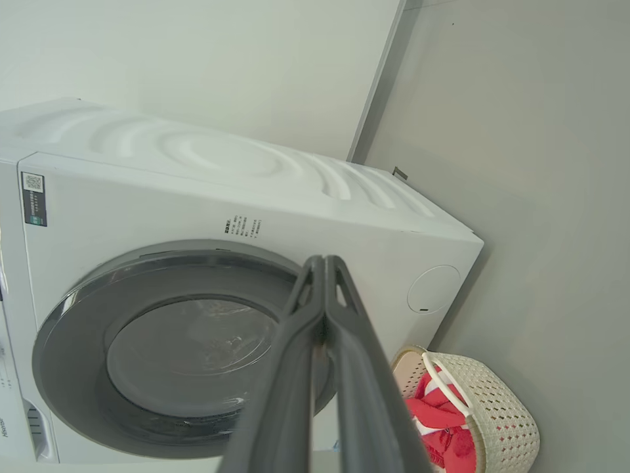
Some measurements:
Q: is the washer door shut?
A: Yes, it looks shut.
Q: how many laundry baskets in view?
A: There is one laundry basket.
Q: what's the real distance the door @ (174, 355) to the point at (8, 422)
In centimetres, please. Digits only.
A: 28.2
Q: Can you tell how far the point at (20, 21) is from the camera in centimetres? Digits only.
A: 73.9
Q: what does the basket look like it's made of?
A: It looks like plastic.
